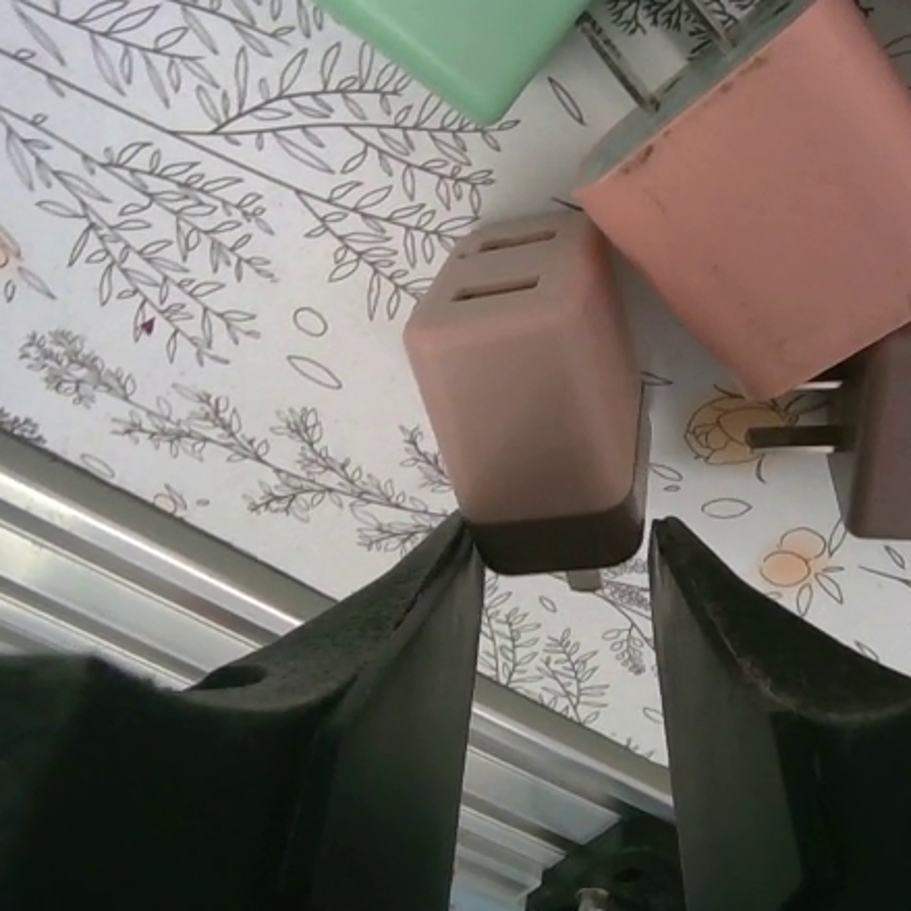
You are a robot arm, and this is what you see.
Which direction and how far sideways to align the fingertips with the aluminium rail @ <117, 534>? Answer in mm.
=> left by 110
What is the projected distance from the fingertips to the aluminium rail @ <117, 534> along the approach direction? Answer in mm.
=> 25
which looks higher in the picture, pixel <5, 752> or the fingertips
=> the fingertips
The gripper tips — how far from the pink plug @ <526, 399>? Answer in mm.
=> 44
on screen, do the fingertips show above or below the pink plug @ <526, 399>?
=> below
